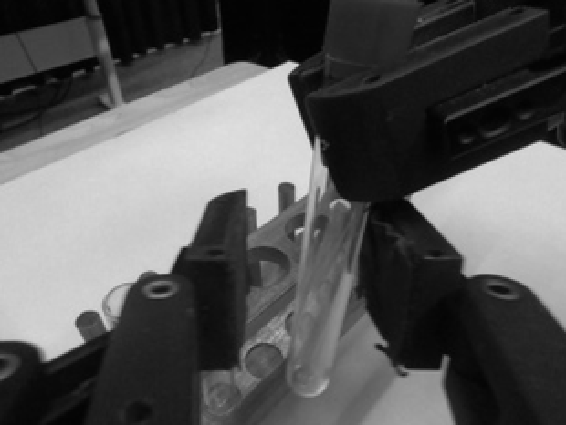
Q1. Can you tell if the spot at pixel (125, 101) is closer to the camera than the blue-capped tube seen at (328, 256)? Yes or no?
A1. No.

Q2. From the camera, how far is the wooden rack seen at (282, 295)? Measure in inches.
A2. 6.2 inches.

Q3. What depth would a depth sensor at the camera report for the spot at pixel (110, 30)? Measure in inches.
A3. 78.6 inches.

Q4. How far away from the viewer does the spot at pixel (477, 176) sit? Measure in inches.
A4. 14.4 inches.

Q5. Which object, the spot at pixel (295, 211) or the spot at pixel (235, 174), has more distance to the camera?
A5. The spot at pixel (235, 174).

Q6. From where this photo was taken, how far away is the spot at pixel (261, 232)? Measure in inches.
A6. 7.1 inches.

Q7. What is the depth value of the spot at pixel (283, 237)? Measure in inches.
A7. 7.0 inches.

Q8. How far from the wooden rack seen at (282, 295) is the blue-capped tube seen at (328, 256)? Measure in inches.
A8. 3.0 inches.

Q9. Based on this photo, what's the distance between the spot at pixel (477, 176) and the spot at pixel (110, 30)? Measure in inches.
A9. 84.0 inches.

